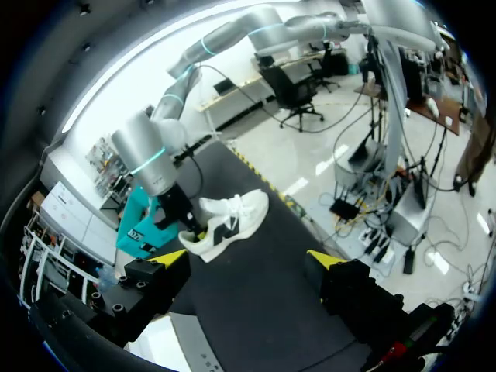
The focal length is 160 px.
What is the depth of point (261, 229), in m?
0.47
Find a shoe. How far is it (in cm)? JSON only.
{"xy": [238, 216], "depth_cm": 44.4}
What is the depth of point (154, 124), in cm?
30.8
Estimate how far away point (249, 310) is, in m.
0.32
